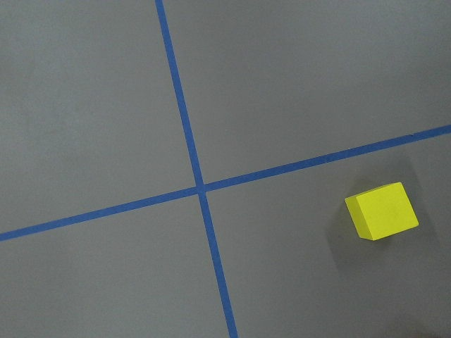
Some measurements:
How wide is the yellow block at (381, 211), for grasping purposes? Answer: 6.4 centimeters
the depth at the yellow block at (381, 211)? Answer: 34.8 centimeters
